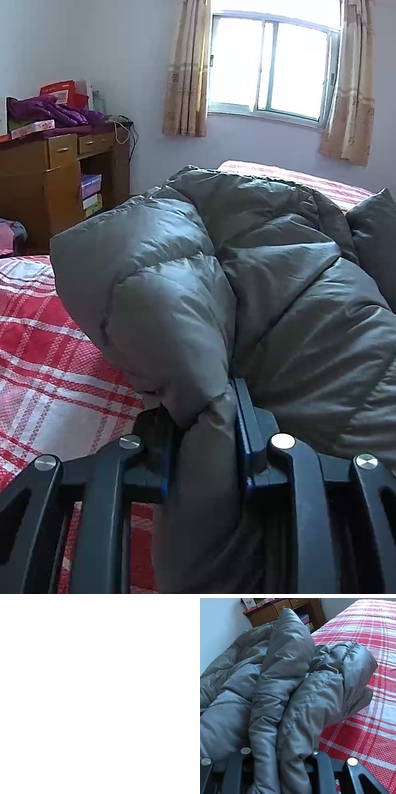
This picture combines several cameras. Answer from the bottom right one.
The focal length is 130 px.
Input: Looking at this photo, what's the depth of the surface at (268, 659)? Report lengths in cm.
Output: 11 centimeters.
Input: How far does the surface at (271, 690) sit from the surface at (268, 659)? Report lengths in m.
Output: 0.03 meters.
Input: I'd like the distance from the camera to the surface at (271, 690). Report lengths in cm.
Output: 10 centimeters.
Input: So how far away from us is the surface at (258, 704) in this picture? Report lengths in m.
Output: 0.10 meters.
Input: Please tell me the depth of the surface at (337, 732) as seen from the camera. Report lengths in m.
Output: 0.18 meters.
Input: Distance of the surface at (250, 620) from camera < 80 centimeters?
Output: No.
